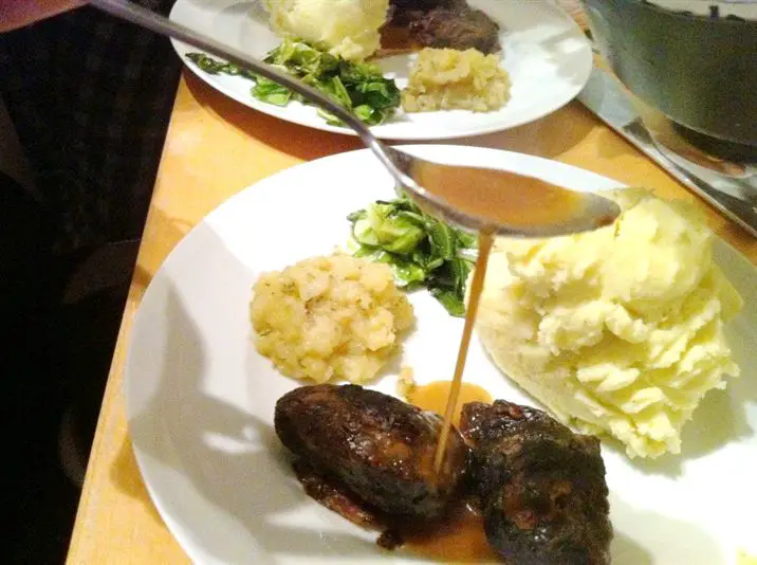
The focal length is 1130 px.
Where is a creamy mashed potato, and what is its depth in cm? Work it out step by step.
Location: (614, 323)
Opposite edges: (483, 297), (726, 342)
Span in the image = √((726 - 483)² + (342 - 297)²) = 247 px
Real span ≈ 9.3 cm
Distance = focal length × real span / span in the image = 1130 × 9.3 / 247 = 42.5 cm
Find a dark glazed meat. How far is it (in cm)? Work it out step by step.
Location: (371, 448)
Opposite edges: (276, 403), (456, 490)
Span in the image = √((456 - 276)² + (490 - 403)²) = 200 px
Real span ≈ 7.1 cm
Distance = focal length × real span / span in the image = 1130 × 7.1 / 200 = 40.1 cm
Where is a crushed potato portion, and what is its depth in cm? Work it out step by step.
Location: (330, 317)
Opposite edges: (252, 320), (412, 317)
Span in the image = √((412 - 252)² + (320 - 317)²) = 160 px
Real span ≈ 6.5 cm
Distance = focal length × real span / span in the image = 1130 × 6.5 / 160 = 45.9 cm
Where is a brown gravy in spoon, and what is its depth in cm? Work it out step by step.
Location: (500, 194)
Opposite edges: (413, 175), (578, 211)
Span in the image = √((578 - 413)² + (211 - 175)²) = 169 px
Real span ≈ 5.9 cm
Distance = focal length × real span / span in the image = 1130 × 5.9 / 169 = 39.4 cm
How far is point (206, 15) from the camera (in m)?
0.644
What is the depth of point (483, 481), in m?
0.405
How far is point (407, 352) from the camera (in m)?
0.468
